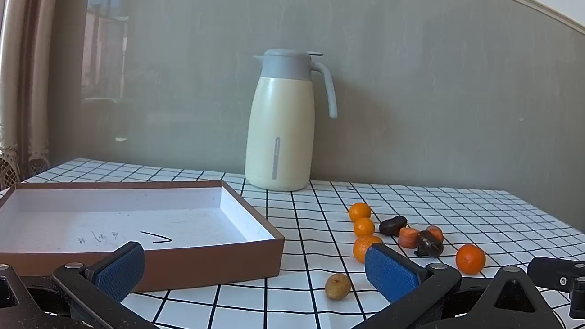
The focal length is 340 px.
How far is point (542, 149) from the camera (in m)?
0.738
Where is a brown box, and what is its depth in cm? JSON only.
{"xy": [200, 234], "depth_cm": 44.1}
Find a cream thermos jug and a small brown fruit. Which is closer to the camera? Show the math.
Cream thermos jug: at (279, 142), depth ≈ 63.4 cm
Small brown fruit: at (337, 286), depth ≈ 30.7 cm
Compare the depths: 30.7 < 63.4
Answer: small brown fruit
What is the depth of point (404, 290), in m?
0.102
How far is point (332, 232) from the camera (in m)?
0.482
